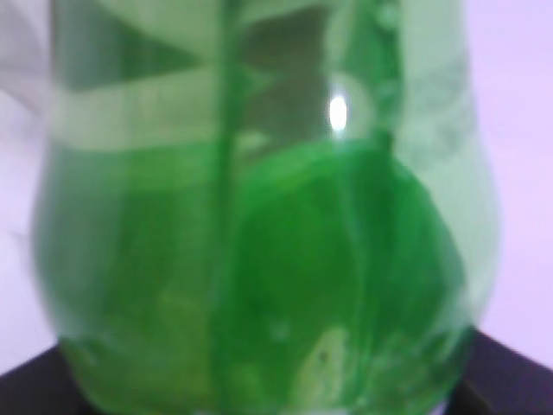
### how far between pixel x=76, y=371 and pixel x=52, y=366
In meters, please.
0.005m or so.

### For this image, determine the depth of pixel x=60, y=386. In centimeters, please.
I'd say 6.2cm.

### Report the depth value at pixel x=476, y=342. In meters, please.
Roughly 0.073m from the viewpoint.

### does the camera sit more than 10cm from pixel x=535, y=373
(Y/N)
N

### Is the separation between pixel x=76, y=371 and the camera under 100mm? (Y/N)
Y

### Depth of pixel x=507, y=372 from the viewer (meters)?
0.064m.

